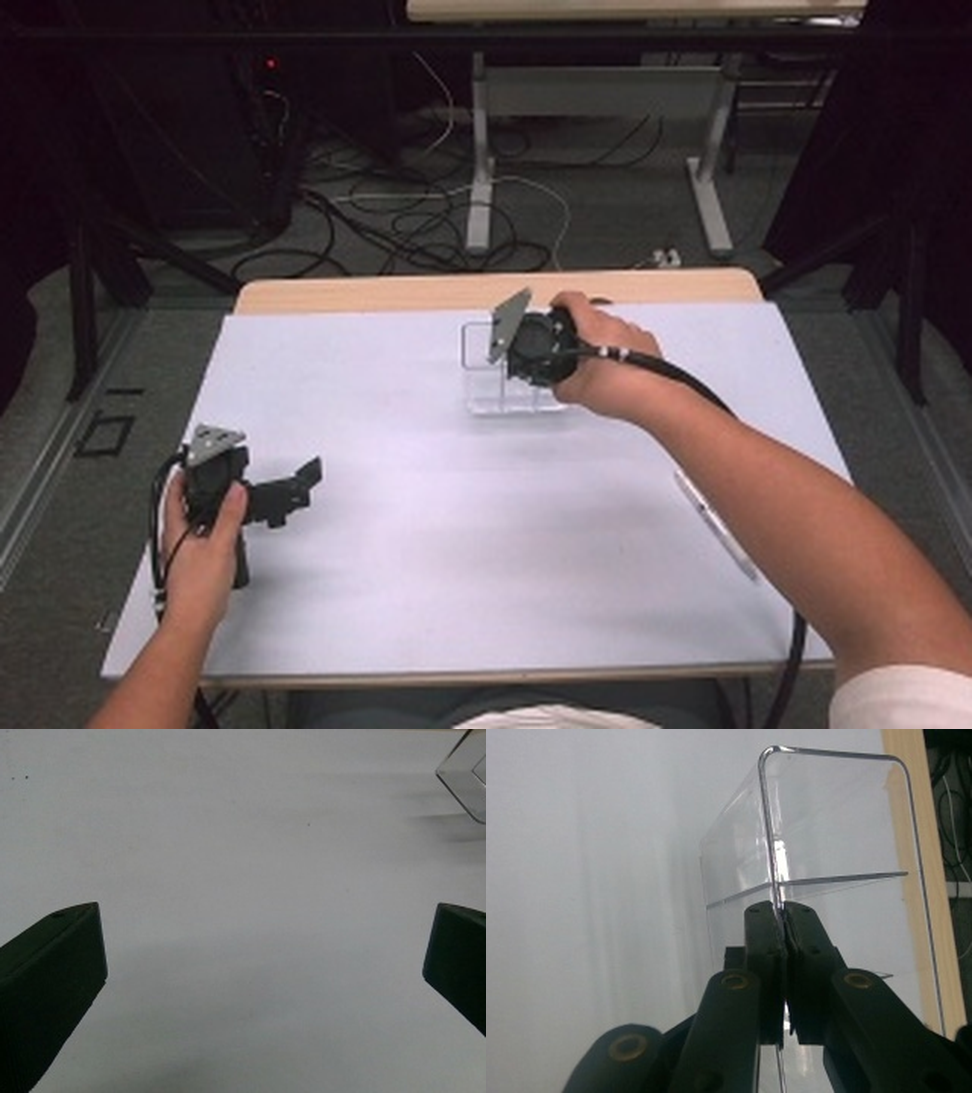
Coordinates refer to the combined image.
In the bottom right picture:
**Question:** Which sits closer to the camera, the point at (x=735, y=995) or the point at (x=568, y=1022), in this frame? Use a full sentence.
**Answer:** The nearer to the camera, of the point at (x=735, y=995) and the point at (x=568, y=1022), is the point at (x=735, y=995).

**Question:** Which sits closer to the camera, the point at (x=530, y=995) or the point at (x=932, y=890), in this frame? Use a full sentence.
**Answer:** The nearer to the camera, of the point at (x=530, y=995) and the point at (x=932, y=890), is the point at (x=530, y=995).

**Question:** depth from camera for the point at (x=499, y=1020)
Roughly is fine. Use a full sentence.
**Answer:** As far as I can tell, the point at (x=499, y=1020) is 173 millimeters from the camera.

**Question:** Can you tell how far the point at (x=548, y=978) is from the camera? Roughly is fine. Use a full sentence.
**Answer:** From where the picture was taken, the point at (x=548, y=978) is about 183 millimeters away.

